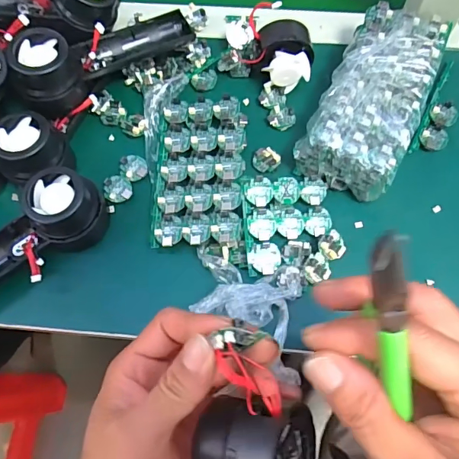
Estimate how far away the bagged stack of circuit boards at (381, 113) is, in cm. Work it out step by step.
Edges: (416, 17), (331, 187)
Physical size: about 16.7 cm
Size in the image = sqrt((416 - 331)^2 + (187 - 17)^2) = 190 px
Focal length: about 430 px
Depth = focal length * physical size / size in the image = 430 * 16.7 / 190 = 37.8 cm
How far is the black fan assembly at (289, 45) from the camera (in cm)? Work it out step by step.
Edges: (285, 19), (285, 94)
Physical size: about 6.9 cm
Size in the image = 94 - 19 = 75 px
Depth = focal length * physical size / size in the image = 430 * 6.9 / 75 = 39.6 cm
